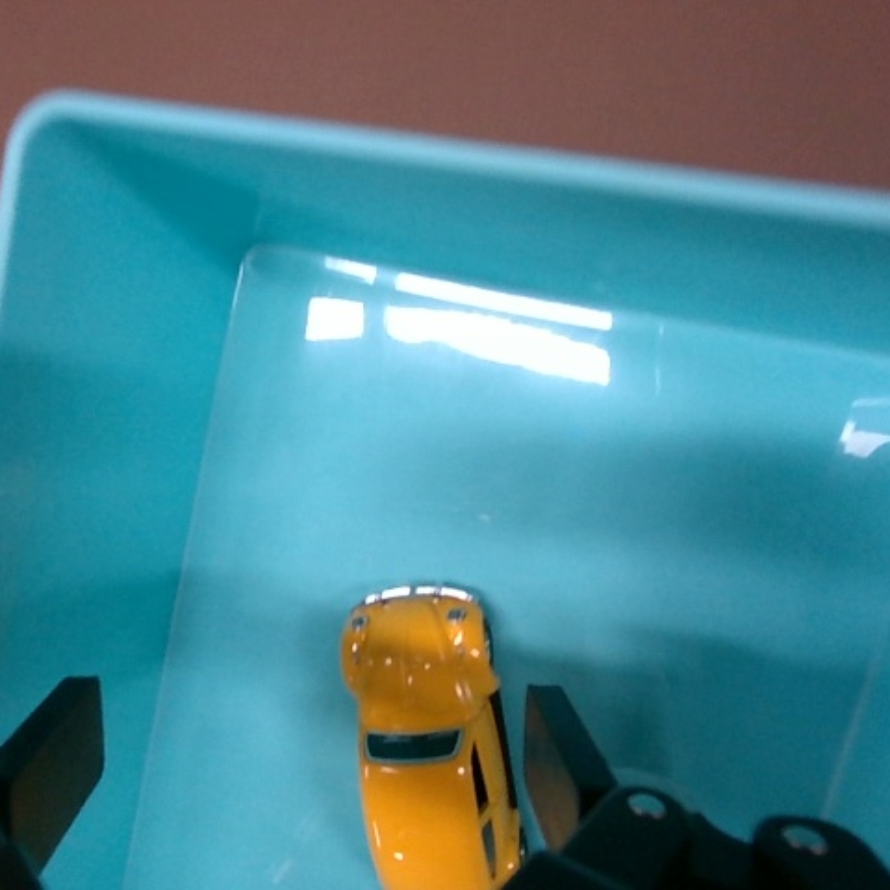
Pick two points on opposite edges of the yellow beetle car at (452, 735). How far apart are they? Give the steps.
Physical size: about 4.4 cm
Edges: (361, 750), (504, 728)
Size in the image = sqrt((504 - 361)^2 + (750 - 728)^2) = 145 px
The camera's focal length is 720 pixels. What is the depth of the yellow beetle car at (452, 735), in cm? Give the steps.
Distance from the camera = focal length * physical size / size in the image = 720 * 4.4 / 145 = 21.8 cm
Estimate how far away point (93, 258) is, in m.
0.185
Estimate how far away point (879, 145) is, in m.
0.201
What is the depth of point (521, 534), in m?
0.237
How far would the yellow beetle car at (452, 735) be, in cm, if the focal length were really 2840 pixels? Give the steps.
Distance from the camera = focal length * physical size / size in the image = 2840 * 4.4 / 145 = 86.2 cm
